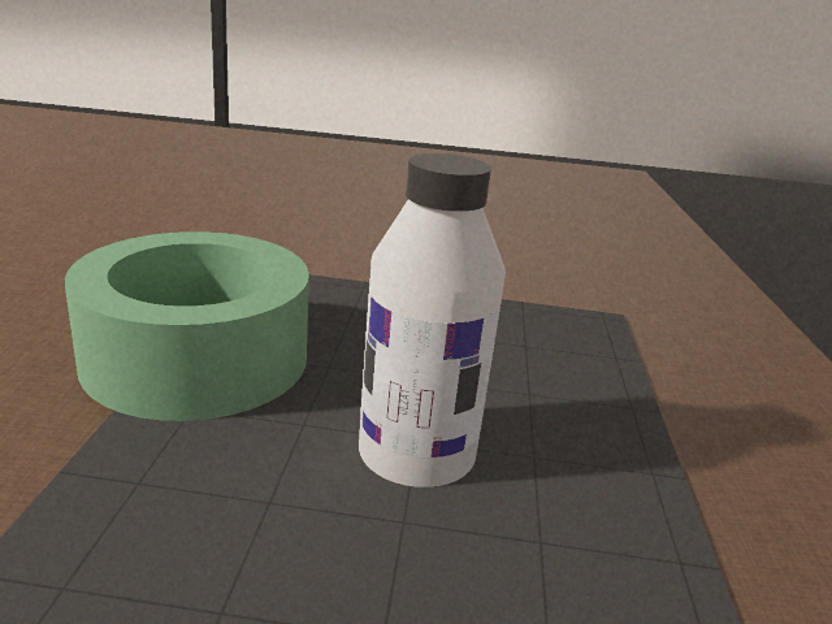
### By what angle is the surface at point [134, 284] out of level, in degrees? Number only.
90

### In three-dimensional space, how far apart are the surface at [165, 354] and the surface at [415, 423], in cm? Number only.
11.1

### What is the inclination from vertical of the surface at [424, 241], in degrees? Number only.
27

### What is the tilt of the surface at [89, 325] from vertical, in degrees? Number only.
0

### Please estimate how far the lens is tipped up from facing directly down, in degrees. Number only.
64

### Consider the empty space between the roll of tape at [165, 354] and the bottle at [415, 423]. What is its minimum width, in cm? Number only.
4.8

